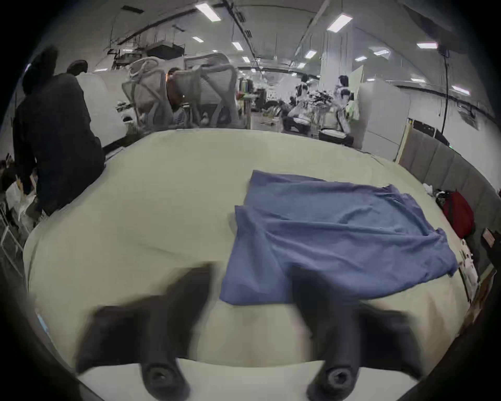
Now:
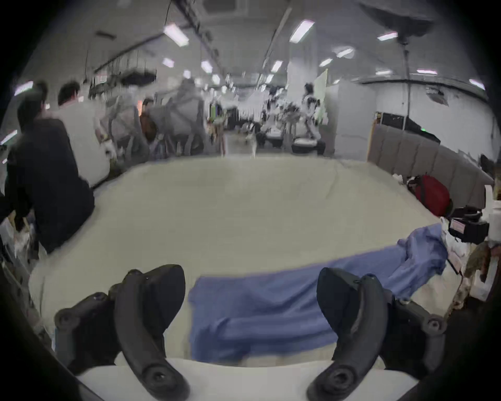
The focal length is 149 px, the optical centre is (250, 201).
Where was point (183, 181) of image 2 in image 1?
[208, 148]
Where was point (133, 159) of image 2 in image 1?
[155, 126]
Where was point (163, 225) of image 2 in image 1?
[182, 192]
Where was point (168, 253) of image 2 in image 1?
[185, 227]
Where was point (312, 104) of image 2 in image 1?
[346, 96]
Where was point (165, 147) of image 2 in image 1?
[189, 116]
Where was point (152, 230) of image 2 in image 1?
[167, 196]
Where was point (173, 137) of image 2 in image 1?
[199, 106]
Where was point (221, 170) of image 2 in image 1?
[253, 143]
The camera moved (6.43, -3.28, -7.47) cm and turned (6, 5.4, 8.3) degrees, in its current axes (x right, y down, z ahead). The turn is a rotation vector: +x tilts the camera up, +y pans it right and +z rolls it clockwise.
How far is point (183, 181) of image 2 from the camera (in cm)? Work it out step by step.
In image 1: (208, 148)
Lens distortion: too large to triangulate
Depth ≈ 64.7 cm
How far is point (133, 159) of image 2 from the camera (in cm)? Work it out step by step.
In image 1: (155, 126)
Lens distortion: too large to triangulate
Depth ≈ 110.7 cm
